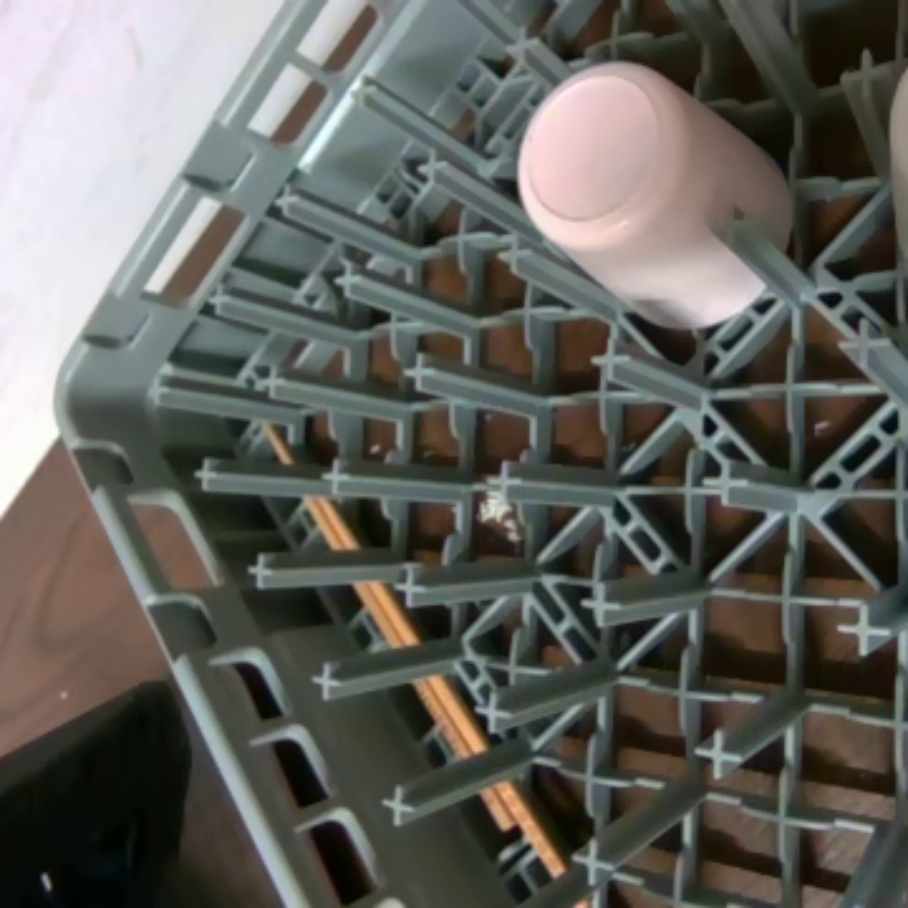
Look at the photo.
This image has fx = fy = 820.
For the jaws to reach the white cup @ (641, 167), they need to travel 0.02 m right, 0.05 m up and 0.18 m forward.
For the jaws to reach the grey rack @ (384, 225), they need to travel 0.09 m left, 0.01 m up and 0.32 m forward.
